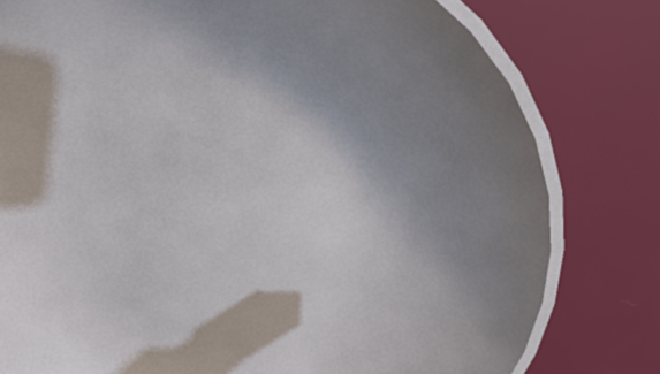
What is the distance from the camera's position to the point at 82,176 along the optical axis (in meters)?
0.164

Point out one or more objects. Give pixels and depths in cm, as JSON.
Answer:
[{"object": "bowl", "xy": [191, 185], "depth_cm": 16.9}]

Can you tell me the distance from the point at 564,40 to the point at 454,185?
0.161 feet

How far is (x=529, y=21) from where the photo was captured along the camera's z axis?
0.165 m

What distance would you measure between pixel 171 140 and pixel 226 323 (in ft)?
0.201

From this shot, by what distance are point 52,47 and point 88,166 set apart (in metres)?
0.036

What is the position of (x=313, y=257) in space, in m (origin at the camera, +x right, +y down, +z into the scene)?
(-0.005, 0.021, 0.182)

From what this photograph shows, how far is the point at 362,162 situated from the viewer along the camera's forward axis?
171mm

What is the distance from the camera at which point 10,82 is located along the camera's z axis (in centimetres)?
14.3

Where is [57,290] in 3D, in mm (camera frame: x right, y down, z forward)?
(-81, 31, 176)

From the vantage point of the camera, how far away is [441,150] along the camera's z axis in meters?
0.160

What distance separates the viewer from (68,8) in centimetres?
13.4

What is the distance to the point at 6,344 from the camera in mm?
170

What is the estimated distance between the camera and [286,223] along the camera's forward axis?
17.6 centimetres
